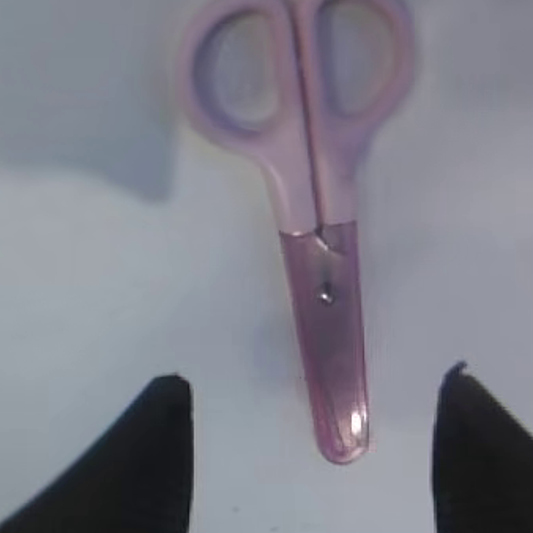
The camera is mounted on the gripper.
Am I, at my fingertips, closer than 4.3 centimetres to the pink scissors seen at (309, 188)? nope
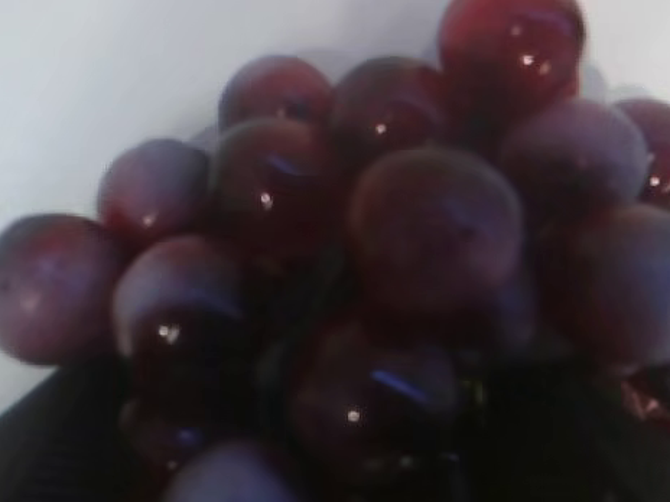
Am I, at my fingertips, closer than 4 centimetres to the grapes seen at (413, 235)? nope
